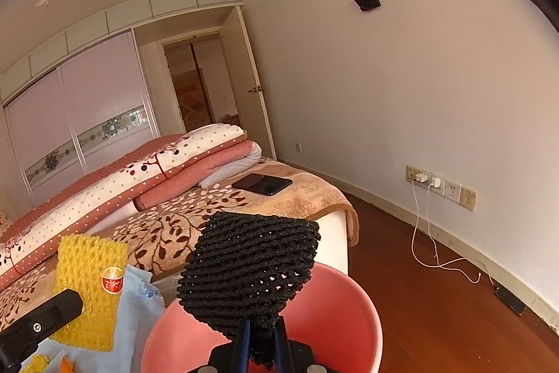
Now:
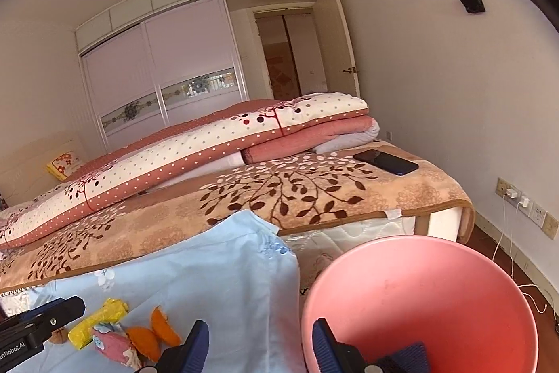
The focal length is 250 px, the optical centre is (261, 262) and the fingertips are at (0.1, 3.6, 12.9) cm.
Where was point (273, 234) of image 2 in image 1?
[143, 281]
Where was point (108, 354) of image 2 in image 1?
out of view
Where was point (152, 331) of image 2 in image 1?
out of view
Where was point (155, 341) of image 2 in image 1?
out of view
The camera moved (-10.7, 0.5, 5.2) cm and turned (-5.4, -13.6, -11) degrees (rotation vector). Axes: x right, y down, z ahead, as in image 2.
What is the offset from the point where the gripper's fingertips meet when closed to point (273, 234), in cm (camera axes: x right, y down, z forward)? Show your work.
Match in image 1: (143, 281)
Lens distortion: too large to triangulate
Estimated depth ≈ 32.0 cm
Right of the camera = (x − centre x) × depth ÷ focal length = (273 − 261) × 32.0 ÷ 250 = 1.5 cm
Down from the camera = (y − centre y) × depth ÷ focal length = (234 − 262) × 32.0 ÷ 250 = -3.6 cm
From the fingertips = (right, down, depth) − fingertips = (1.5, -3.6, 32.0) − (0.1, 3.6, 12.9) = (1.4, -7.2, 19.1) cm
Is that point where the fingertips would close? no
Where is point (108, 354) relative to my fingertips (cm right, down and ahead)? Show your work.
Match in image 1: out of view, so can't triangulate
Estimated depth ≈ 22.6 cm
Right of the camera ≈ -17.2 cm
Down from the camera ≈ 10.2 cm
From the fingertips = (right, down, depth) − fingertips = (-17.2, 10.2, 22.6) − (0.1, 3.6, 12.9) = (-17.3, 6.6, 9.7) cm
Is that point where the fingertips would close? no
